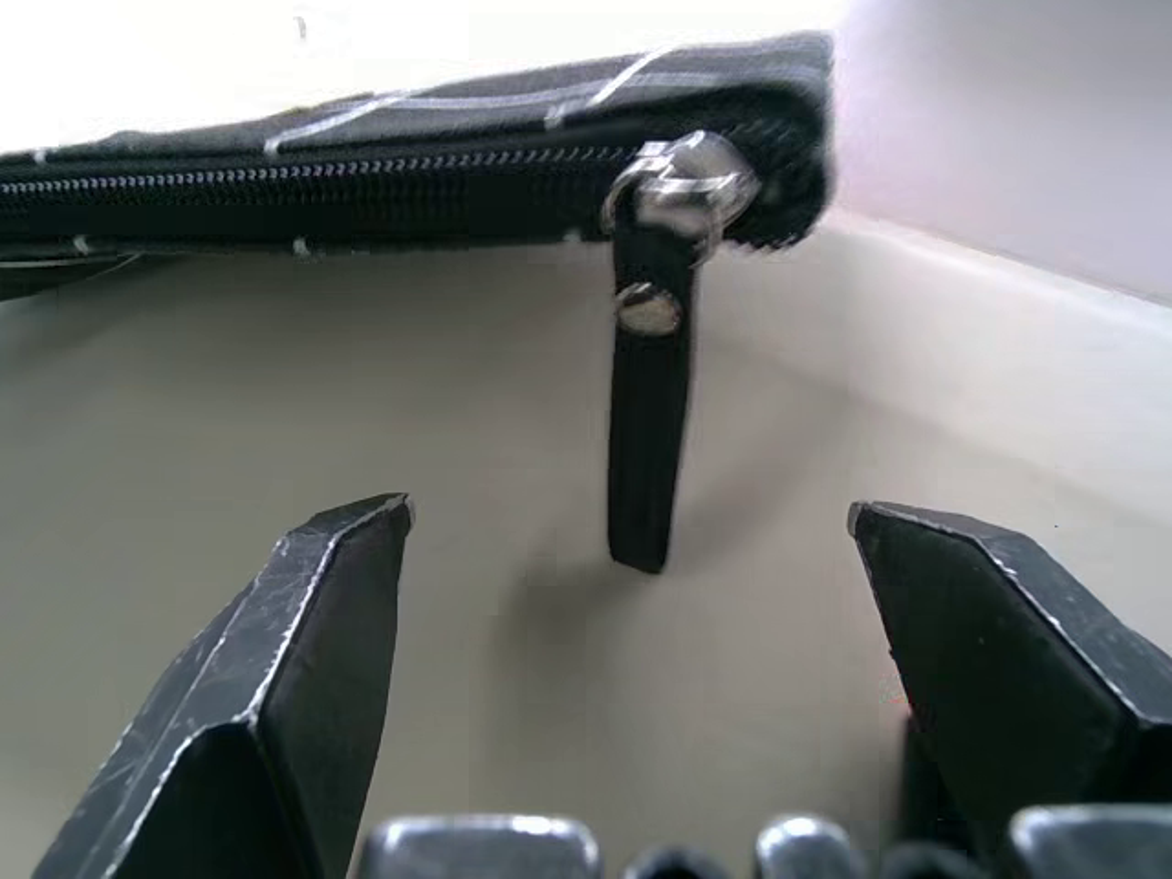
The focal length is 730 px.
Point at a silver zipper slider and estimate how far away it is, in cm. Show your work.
Pixel: (689, 184)
Opposite edges: (635, 161), (723, 229)
Span in pixels = sqrt((723 - 635)^2 + (229 - 161)^2) = 111 px
Actual span ≈ 1.3 cm
Distance = focal length * actual span / span in pixels = 730 * 1.3 / 111 = 8.5 cm
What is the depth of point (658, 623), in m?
0.115
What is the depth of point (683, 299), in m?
0.089
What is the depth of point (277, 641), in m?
0.061
